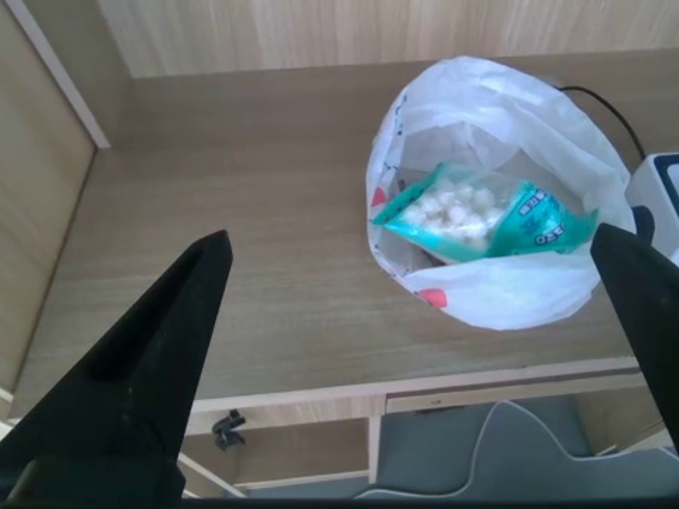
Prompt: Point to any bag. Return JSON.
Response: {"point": [481, 283]}

